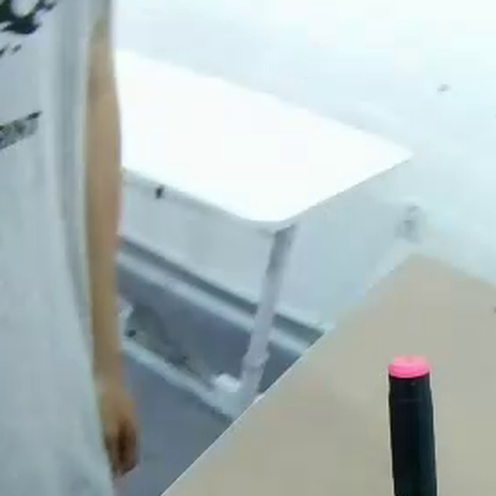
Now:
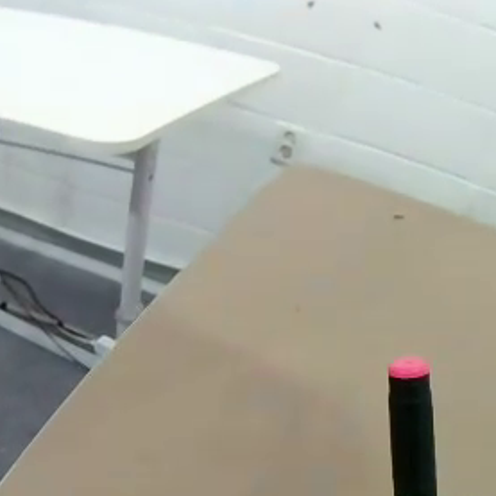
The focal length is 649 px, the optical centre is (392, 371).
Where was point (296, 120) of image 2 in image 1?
[421, 197]
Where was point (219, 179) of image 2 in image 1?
[346, 243]
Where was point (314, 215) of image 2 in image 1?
[427, 304]
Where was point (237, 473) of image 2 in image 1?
out of view
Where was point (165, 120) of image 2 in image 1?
[309, 203]
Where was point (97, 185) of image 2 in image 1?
[232, 233]
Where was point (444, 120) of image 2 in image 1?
out of view
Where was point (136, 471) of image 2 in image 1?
[275, 486]
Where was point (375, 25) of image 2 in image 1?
out of view
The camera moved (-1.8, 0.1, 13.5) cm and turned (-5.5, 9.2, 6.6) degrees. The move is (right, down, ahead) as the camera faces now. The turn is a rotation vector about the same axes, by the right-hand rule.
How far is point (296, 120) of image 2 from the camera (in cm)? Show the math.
Match in image 1: (421, 197)
Lens distortion: too large to triangulate
Depth ≈ 160.8 cm
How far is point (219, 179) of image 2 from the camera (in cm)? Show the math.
Match in image 1: (346, 243)
Lens distortion: too large to triangulate
Depth ≈ 174.3 cm
